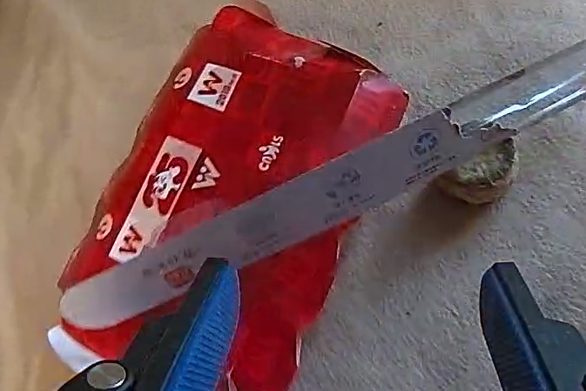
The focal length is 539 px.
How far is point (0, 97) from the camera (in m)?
0.28
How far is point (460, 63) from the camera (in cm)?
23.9
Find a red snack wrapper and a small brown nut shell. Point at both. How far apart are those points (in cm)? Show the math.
Red snack wrapper: at (222, 186), depth: about 19.5 cm
Small brown nut shell: at (476, 176), depth: about 19.6 cm
Offset in the image plane: about 9.4 cm
Depth offset = 19.6 - 19.5 = 0.1 cm
Distance = sqrt(offset in the image plane^2 + depth offset^2) = sqrt(9.4^2 + 0.1^2) = 9.4 cm
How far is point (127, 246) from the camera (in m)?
0.19
